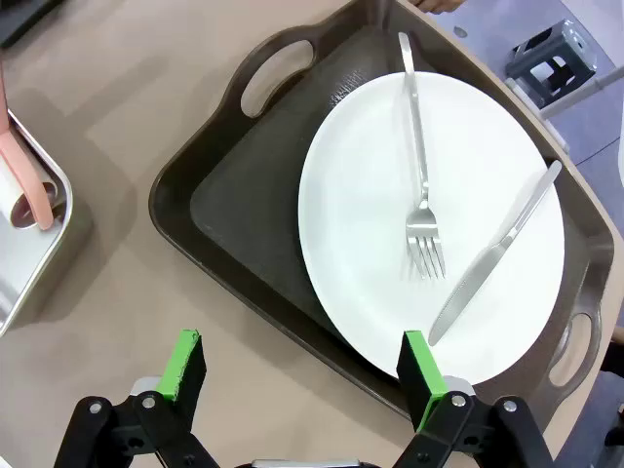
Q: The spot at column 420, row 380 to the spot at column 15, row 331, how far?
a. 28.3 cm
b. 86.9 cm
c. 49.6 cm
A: a
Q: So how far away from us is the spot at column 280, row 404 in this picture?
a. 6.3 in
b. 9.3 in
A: b
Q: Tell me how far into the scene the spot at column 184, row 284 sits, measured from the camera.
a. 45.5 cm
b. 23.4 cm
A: b
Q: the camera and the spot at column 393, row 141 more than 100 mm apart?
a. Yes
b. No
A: a
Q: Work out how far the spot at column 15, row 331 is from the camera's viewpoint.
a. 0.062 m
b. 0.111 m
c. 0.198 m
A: c
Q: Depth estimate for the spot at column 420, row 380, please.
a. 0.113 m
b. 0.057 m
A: a
